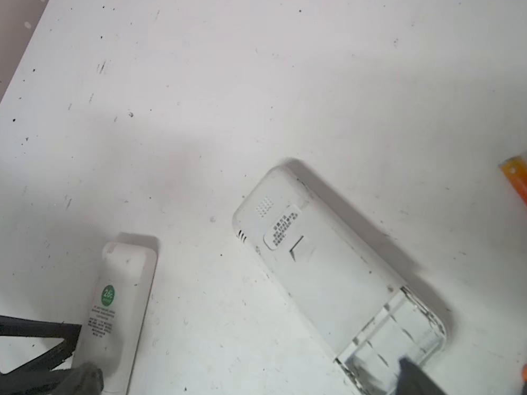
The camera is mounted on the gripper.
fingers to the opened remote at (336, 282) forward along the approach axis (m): 0.086
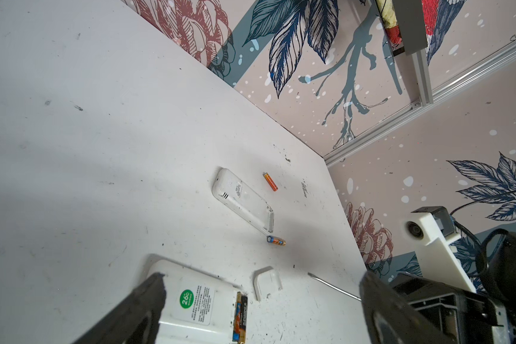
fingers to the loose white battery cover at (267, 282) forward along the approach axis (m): 0.136
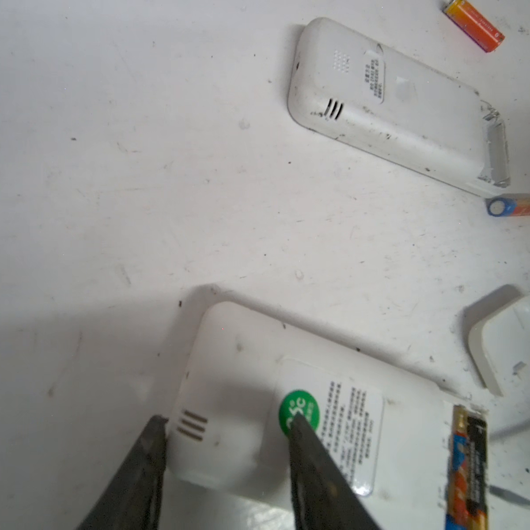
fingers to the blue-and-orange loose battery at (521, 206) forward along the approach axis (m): 0.094
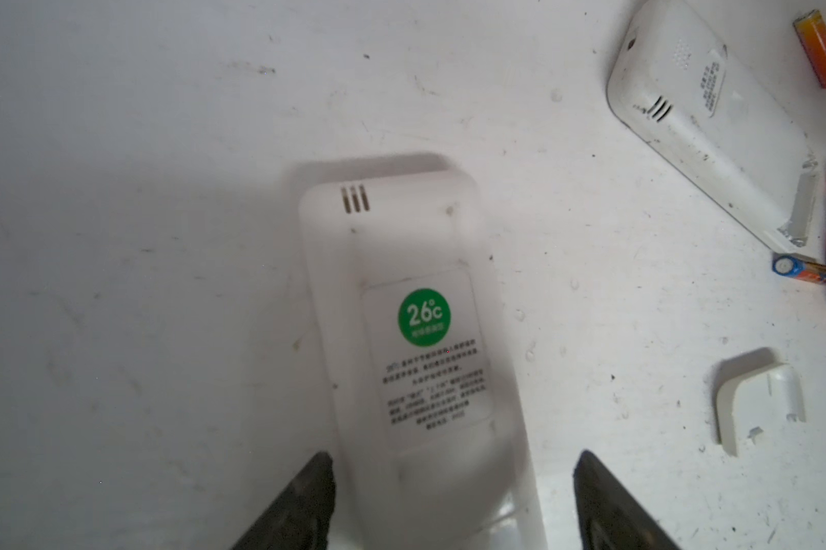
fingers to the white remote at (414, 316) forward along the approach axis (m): 0.019
